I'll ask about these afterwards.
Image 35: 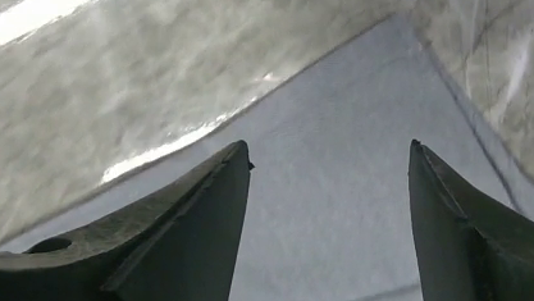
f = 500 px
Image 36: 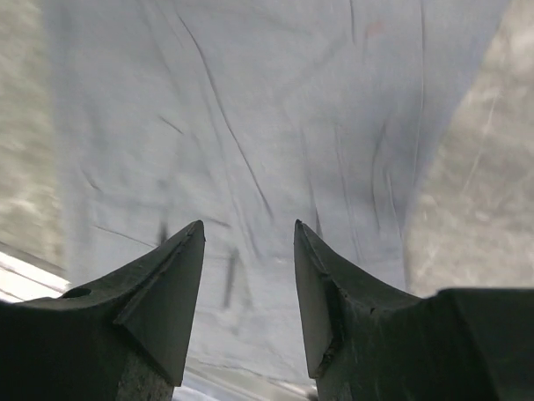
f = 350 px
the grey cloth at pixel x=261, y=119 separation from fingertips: 3.9 inches
